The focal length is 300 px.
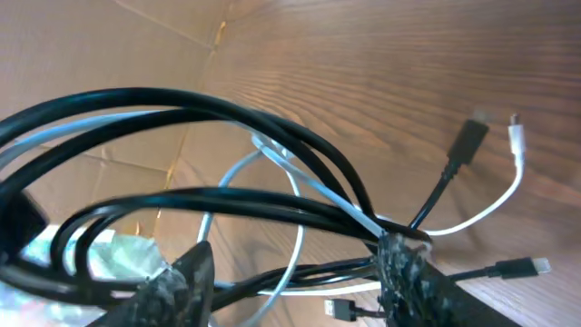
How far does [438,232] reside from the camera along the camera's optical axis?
0.258m

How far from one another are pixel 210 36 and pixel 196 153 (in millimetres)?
339

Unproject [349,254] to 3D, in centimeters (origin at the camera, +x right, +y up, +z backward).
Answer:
(6.9, -10.2, -32.6)

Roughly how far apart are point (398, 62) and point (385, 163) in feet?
0.389

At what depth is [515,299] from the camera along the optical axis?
0.685 ft

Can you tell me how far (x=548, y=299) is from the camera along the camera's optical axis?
0.642 feet

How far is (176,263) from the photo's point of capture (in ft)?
0.273

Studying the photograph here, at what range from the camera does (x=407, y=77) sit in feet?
1.058

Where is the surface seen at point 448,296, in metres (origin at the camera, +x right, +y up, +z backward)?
(0.035, -0.029, -0.064)

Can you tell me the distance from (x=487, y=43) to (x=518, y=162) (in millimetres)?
115

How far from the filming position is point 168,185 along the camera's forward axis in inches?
34.47

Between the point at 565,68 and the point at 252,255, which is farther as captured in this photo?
the point at 252,255

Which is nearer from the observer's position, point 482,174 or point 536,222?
point 536,222

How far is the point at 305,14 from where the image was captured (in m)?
0.515

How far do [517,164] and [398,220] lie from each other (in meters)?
0.110

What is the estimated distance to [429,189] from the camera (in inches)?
10.78

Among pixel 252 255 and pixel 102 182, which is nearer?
pixel 252 255

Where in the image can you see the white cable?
[300,240]
